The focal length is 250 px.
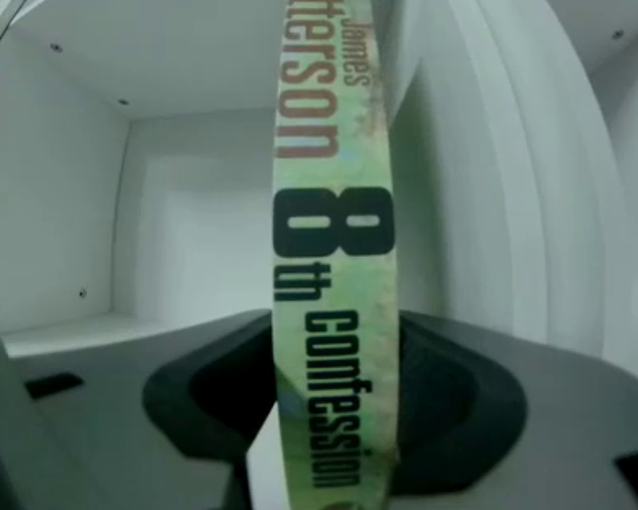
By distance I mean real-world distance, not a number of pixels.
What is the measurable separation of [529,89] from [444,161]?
0.05 meters

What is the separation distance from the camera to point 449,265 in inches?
4.39

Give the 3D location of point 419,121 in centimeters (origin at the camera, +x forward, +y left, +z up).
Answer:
(12.2, -5.9, 7.5)

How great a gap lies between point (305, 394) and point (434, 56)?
0.16m

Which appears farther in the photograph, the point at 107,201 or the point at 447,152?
the point at 107,201

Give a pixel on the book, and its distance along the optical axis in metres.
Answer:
(331,182), 0.083 metres

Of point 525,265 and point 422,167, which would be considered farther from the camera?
point 422,167

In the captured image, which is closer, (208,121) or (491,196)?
(491,196)

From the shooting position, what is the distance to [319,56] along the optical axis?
0.254ft

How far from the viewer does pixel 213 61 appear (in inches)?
7.72

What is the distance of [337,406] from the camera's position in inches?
3.36

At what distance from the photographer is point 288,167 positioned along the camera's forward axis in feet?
0.27

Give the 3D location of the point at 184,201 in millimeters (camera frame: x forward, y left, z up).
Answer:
(315, 188, 66)

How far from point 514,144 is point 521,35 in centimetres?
4.7

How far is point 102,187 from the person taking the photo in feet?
0.95

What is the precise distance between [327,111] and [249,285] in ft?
0.88

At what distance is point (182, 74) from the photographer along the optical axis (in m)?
0.21

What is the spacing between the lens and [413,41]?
0.11m
